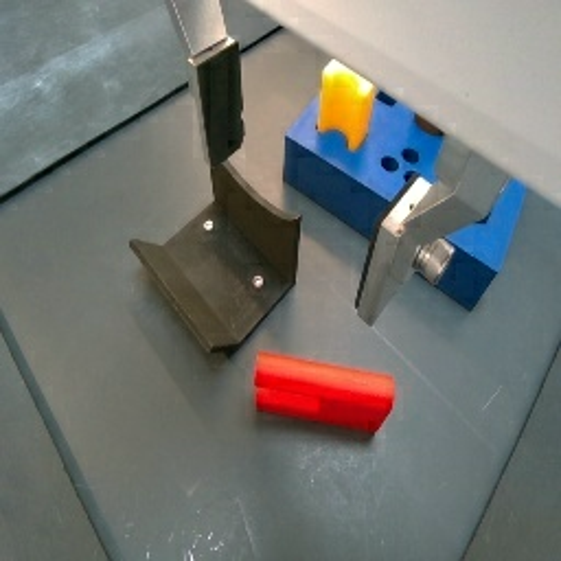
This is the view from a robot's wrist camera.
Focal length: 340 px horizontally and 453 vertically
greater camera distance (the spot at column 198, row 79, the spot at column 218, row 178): The spot at column 218, row 178.
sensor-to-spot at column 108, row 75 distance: 43.2 cm.
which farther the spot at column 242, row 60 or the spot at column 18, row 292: The spot at column 242, row 60.
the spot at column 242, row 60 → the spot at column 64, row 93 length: 24.8 cm.
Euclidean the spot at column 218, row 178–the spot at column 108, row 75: 21.0 cm.
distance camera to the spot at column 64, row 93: 40.9 cm.
